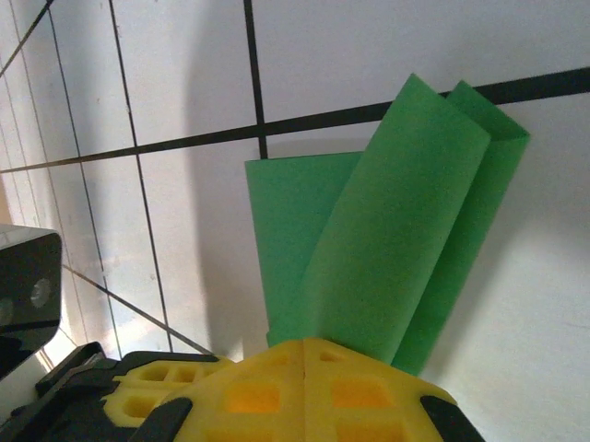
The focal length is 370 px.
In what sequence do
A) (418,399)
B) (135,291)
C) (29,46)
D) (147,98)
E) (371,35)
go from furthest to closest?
(29,46) → (135,291) → (147,98) → (371,35) → (418,399)

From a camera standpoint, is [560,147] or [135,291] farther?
[135,291]

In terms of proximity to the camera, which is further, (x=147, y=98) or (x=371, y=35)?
(x=147, y=98)

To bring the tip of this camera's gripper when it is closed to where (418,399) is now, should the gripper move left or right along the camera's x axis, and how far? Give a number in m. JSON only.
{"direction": "right", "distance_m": 0.019}

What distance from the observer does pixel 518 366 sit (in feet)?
0.249

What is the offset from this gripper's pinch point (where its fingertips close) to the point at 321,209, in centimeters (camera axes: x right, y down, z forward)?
(0.5, -3.9, 1.0)

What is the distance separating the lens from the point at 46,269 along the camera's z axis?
13.1cm

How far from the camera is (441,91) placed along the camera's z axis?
7.5 centimetres

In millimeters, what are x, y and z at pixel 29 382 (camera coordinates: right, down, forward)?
(-107, 64, 146)

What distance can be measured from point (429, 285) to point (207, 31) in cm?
11.0

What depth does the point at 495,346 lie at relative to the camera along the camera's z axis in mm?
78

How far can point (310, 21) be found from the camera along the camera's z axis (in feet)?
0.310

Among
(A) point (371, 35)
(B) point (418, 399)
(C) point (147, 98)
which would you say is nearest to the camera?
(B) point (418, 399)

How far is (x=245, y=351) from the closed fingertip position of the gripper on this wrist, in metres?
0.066

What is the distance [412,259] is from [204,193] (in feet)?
0.322

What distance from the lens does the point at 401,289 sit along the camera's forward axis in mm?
76

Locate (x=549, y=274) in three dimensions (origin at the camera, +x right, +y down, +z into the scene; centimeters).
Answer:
(4.8, 0.9, 6.8)

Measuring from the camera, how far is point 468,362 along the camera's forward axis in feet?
0.274

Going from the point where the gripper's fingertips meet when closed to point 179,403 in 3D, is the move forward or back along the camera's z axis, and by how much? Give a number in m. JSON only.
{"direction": "back", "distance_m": 0.031}

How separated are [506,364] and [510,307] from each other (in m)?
0.013

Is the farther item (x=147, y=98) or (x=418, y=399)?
(x=147, y=98)

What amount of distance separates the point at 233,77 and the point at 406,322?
0.093m

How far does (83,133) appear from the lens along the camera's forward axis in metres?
0.239

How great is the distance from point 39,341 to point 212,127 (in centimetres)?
10.2

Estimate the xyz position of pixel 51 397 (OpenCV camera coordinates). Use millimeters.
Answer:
(-85, 60, 126)

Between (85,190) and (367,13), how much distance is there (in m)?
0.248

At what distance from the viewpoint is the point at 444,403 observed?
0.061m
